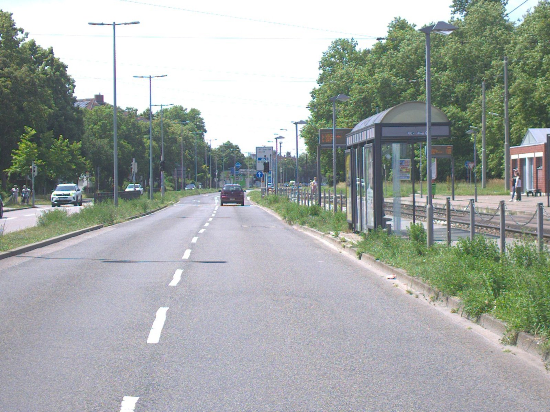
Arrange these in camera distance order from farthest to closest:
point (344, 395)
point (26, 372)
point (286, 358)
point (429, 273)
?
point (429, 273) > point (286, 358) > point (26, 372) > point (344, 395)

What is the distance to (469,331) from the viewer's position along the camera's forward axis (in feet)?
39.3

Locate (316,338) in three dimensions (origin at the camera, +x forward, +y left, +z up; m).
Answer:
(11.43, -0.40, -1.28)

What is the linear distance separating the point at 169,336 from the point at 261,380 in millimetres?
2787

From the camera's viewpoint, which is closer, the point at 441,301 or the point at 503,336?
the point at 503,336

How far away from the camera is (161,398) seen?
8.41 m

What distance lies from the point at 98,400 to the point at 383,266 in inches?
502

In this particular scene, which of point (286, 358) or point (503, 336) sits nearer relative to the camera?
point (286, 358)

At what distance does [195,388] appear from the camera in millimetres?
8708

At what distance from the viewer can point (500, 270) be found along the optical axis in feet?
49.9

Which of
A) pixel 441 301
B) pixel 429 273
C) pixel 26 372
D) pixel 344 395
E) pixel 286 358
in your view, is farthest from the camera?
pixel 429 273

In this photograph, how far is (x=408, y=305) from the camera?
47.2 feet

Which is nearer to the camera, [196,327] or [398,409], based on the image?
[398,409]

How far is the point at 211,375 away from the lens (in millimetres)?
9236

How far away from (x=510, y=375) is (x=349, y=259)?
506 inches

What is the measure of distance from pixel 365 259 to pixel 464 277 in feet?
26.1

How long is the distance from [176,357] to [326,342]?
1.61 metres

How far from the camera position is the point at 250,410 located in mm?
7848

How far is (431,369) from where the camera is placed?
967 centimetres

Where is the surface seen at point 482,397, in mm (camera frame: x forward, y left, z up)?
(8413, -1485, -1360)

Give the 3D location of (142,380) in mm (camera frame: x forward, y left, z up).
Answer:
(8947, 1003, -1319)

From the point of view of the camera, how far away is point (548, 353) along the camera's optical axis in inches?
404

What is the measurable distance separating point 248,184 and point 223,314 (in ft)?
215
